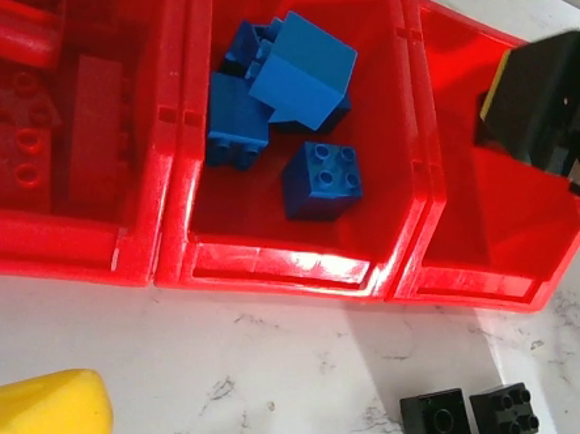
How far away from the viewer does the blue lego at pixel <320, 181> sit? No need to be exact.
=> about 11 inches
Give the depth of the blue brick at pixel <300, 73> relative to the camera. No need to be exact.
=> about 9 inches
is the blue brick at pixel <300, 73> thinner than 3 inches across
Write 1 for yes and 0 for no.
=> 1
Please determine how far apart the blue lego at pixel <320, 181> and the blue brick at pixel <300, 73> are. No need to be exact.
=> about 2 inches
